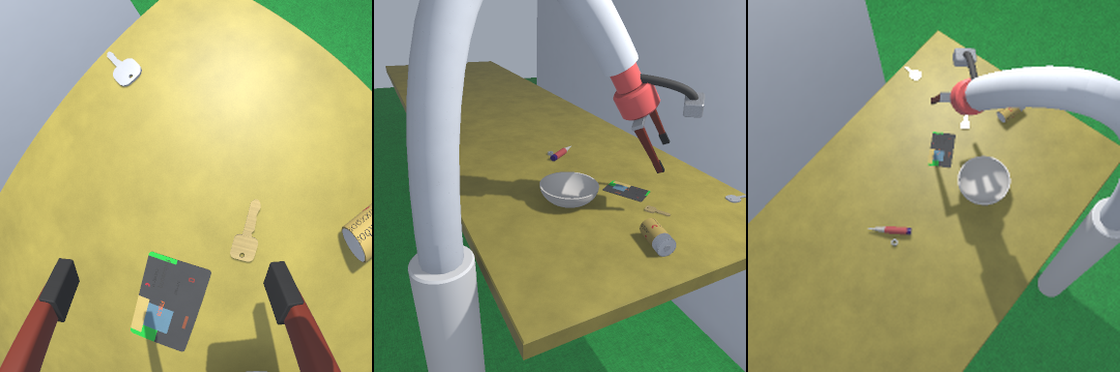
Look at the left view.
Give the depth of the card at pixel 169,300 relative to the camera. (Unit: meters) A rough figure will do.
0.20
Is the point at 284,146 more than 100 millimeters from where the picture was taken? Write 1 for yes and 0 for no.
1
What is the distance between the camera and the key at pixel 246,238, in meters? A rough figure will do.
0.18
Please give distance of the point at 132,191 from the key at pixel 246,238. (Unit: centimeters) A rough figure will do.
10
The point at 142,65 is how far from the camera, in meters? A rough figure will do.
0.21
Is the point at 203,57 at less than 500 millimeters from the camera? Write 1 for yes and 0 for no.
1
